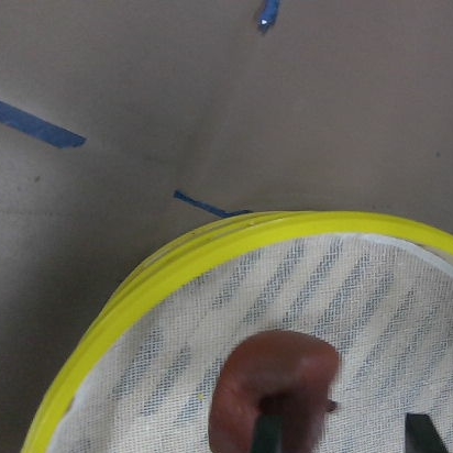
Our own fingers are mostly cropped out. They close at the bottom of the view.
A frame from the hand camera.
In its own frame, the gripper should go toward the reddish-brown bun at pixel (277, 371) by 2.1cm to the left and 2.1cm up.
